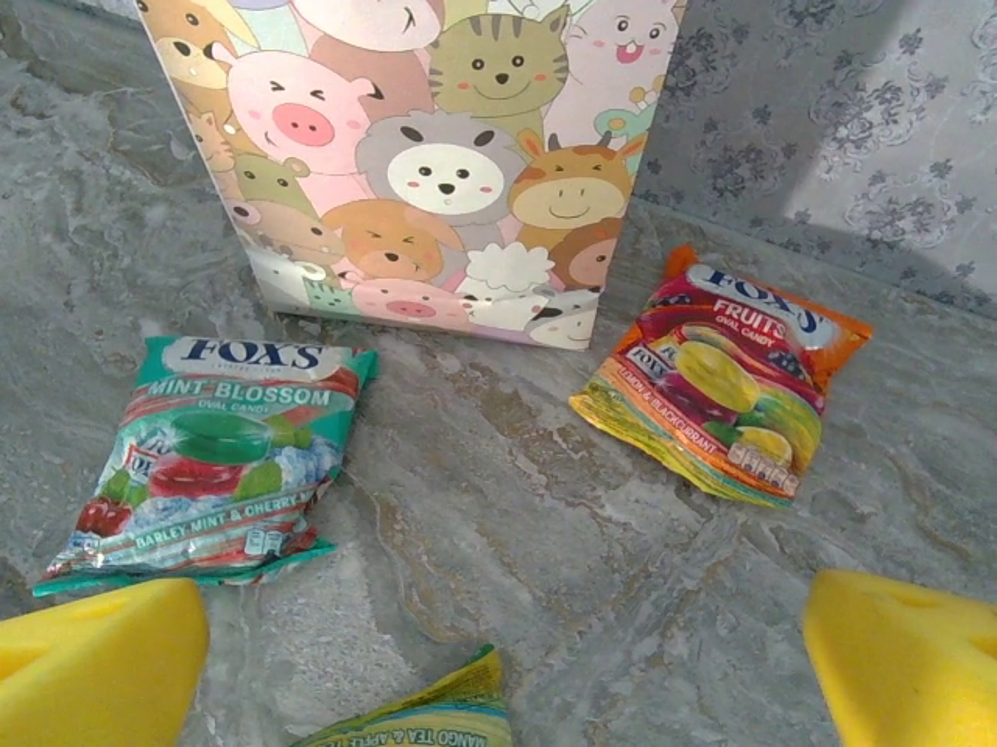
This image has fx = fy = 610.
### If the photo were flipped vertically, which side would the red-orange packet at (x=725, y=374) be on, right or left?
(A) right (B) left
A

### Would pushing the teal packet at (x=211, y=459) toward the yellow-green packet at (x=421, y=719) send it rightward in this image?
(A) yes (B) no
A

### Which of the two gets the smaller horizontal pixel coordinate, the teal packet at (x=211, y=459) or the yellow-green packet at (x=421, y=719)?
(A) the yellow-green packet (B) the teal packet
B

